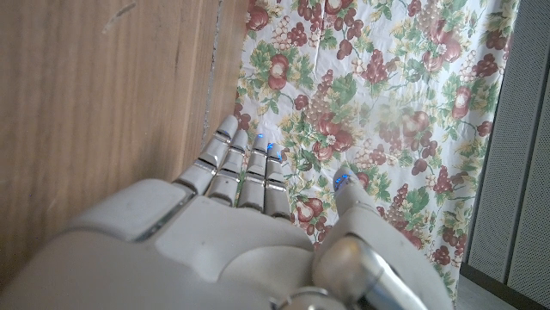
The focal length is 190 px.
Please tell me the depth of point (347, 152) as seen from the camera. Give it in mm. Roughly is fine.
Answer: 606
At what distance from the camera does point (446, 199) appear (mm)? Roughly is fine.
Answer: 656
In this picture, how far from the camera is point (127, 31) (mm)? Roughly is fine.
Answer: 125
